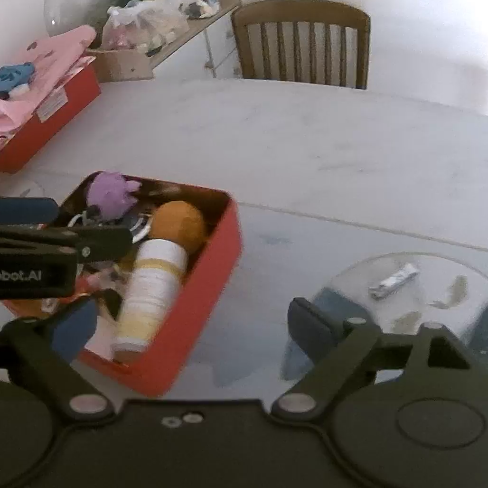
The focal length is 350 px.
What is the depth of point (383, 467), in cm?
3.7
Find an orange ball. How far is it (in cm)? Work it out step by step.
Position in the image: (179, 223)
Edges: (173, 242), (190, 203)
Apparent size = sqrt((190 - 173)^2 + (242 - 203)^2) = 43 px
Real size ≈ 4.0 cm
Depth = focal length * real size / apparent size = 350 * 4.0 / 43 = 32.6 cm
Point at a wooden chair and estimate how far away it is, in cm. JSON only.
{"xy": [301, 43], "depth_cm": 103.0}
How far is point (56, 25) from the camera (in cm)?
73.2
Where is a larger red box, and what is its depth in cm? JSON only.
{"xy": [45, 124], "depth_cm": 60.6}
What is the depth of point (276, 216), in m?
0.372
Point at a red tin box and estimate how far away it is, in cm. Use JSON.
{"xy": [201, 314], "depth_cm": 29.2}
